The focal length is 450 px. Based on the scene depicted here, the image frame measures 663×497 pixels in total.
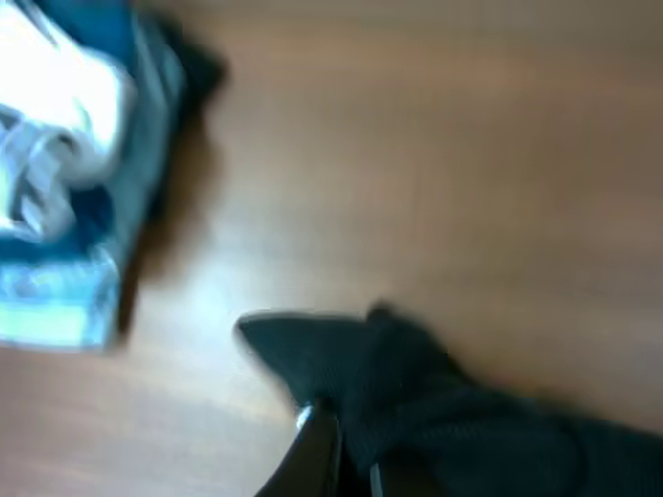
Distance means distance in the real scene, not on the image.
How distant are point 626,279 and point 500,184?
130 millimetres

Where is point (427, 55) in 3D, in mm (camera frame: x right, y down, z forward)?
(97, -193, 442)

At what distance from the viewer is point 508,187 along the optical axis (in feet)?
1.287

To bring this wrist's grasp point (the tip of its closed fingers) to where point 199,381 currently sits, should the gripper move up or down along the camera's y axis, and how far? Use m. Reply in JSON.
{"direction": "down", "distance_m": 0.082}

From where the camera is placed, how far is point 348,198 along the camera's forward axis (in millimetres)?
417

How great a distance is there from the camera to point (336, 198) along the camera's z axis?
0.419m

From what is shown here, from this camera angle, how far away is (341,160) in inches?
16.87

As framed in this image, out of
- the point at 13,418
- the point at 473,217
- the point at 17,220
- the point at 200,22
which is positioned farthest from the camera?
the point at 200,22

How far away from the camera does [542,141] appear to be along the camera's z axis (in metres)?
0.398

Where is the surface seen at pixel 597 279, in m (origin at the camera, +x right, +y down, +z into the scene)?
(0.222, 0.026, 0.358)

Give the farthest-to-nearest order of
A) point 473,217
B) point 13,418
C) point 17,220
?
point 13,418 > point 473,217 > point 17,220

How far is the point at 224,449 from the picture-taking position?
1.237 feet

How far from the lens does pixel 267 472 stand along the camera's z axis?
0.366 meters

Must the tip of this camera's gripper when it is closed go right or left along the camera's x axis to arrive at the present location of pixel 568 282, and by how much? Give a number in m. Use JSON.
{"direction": "right", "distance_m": 0.193}

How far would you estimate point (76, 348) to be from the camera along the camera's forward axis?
1.396ft

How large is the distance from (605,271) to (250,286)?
1.005 feet

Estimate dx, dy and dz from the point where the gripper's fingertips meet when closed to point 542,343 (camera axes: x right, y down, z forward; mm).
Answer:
(166, 43, 258)

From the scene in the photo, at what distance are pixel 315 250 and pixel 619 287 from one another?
25.9 centimetres

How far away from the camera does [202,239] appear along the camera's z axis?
433 millimetres

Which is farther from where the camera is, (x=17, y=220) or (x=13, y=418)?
(x=13, y=418)

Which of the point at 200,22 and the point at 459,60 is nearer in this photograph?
the point at 459,60

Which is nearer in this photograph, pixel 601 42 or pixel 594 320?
pixel 594 320

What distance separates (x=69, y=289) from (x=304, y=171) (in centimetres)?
23.3

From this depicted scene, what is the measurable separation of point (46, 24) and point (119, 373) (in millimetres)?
304

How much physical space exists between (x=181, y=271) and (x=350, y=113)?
221 millimetres

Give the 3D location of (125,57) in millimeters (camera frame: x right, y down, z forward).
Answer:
(-176, -164, 394)

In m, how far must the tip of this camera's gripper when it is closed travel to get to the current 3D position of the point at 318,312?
0.300
